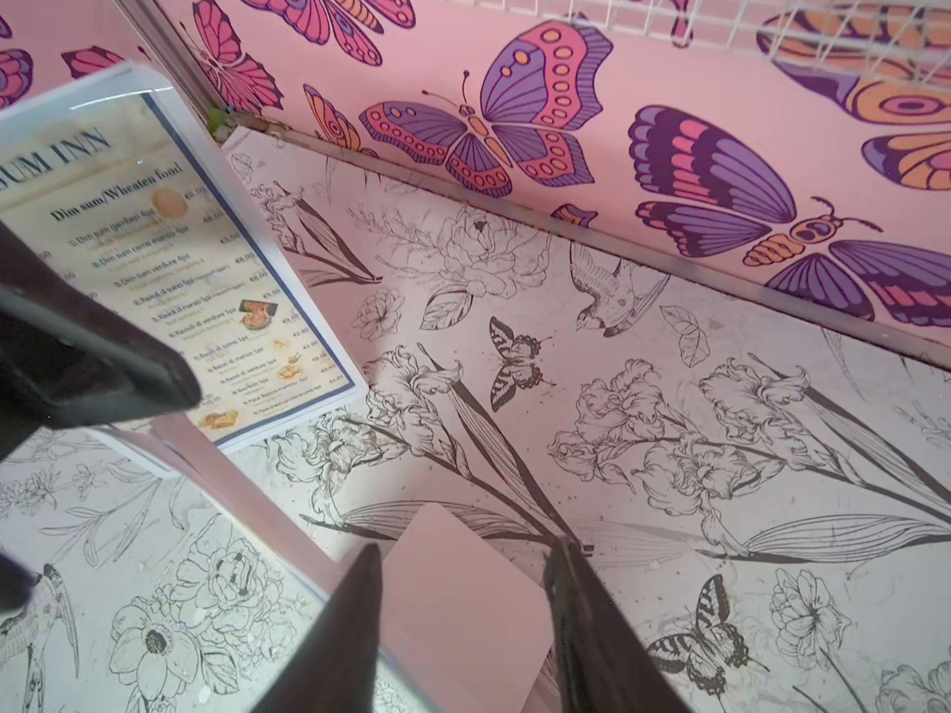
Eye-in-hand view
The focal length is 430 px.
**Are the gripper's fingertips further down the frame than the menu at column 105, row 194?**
Yes.

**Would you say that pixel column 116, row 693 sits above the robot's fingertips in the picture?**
No.

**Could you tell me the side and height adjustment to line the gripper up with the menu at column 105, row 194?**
Shift 22.8cm left and 3.9cm up.

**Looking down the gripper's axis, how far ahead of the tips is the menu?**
Estimated 20.8cm.

